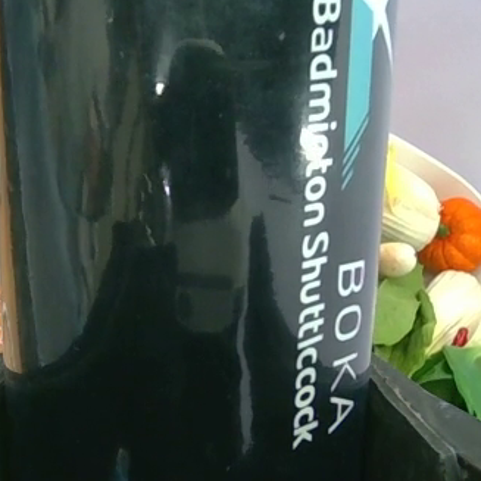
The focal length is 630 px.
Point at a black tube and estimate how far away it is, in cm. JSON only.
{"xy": [194, 50], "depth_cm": 7.9}
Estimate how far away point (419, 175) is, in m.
0.65
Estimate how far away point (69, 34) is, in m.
0.08
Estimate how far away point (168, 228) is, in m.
0.08
